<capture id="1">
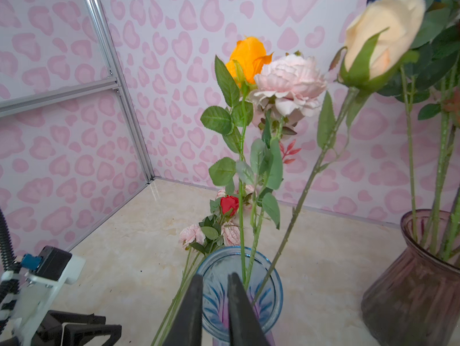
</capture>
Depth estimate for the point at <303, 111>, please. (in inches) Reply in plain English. The camera is 7.8 in from the point at <303, 111>.
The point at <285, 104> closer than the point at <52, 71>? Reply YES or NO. YES
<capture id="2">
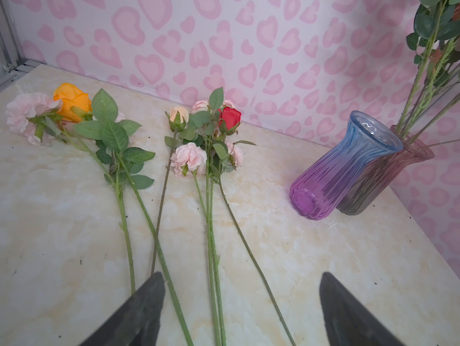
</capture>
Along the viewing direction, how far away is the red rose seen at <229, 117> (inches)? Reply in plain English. Its depth is about 17.3 in.
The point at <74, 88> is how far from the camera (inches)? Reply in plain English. 14.4 in.
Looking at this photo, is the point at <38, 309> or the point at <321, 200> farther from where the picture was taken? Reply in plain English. The point at <321, 200> is further away.
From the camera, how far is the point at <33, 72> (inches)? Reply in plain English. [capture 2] About 17.9 in.
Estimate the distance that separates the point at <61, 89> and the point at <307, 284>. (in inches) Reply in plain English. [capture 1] Estimated: 33.0 in.
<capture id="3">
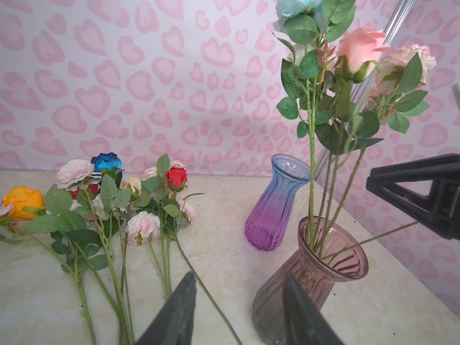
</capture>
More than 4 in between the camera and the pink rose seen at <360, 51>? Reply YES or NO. YES
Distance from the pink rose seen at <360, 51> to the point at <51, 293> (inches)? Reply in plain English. Approximately 22.1 in.
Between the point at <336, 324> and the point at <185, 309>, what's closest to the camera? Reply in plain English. That would be the point at <185, 309>.
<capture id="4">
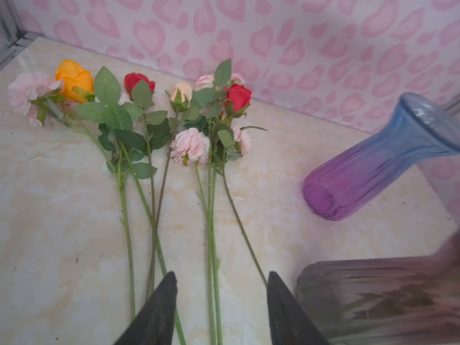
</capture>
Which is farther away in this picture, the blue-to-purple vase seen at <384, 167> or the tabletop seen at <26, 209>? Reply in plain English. That would be the blue-to-purple vase.
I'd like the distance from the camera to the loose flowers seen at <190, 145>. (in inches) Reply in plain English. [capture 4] It's roughly 13.0 in from the lens.
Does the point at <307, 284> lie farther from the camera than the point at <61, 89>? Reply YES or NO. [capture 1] NO
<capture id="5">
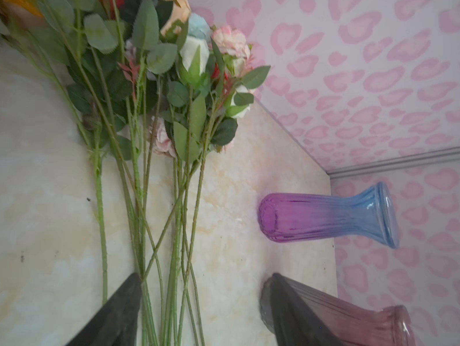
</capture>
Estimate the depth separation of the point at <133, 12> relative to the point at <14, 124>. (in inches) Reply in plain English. Depth difference is 2.4 in.
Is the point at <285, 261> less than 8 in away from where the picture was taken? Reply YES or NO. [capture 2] NO
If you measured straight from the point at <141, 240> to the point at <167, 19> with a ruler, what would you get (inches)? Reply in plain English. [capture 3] Best guess: 19.5 in.
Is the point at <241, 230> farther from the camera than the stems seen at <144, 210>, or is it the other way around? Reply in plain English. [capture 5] The more distant is the point at <241, 230>.
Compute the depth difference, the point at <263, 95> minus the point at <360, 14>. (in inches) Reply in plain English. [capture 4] Around 5.5 in, I think.
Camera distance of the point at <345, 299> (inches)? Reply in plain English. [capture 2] About 2.8 in.
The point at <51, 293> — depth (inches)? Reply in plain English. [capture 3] It's about 12.7 in away.
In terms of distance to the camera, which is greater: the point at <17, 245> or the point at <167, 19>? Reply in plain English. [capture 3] The point at <167, 19> is further away.
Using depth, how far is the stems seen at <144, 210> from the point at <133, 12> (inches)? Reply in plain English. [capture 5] About 9.4 in, straight-line.
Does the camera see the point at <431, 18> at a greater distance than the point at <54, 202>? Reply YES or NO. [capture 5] YES
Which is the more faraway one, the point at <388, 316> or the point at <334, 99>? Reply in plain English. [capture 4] The point at <334, 99> is further away.
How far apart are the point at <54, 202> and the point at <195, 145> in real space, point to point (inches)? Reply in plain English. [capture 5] 7.0 in
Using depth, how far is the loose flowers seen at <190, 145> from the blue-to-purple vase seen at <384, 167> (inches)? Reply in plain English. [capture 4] Best guess: 11.9 in.
